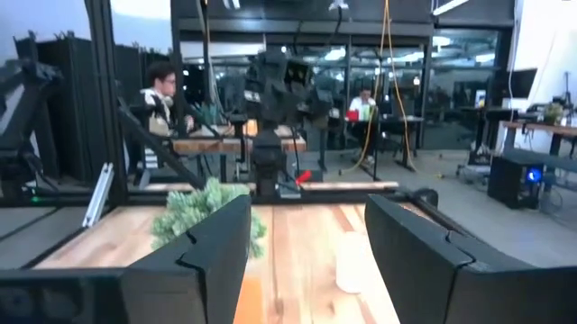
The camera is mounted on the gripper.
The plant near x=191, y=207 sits 28.2 centimetres from the gripper's fingertips.
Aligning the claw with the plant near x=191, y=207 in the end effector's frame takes 12.7 centimetres to the left and 12.3 centimetres down.
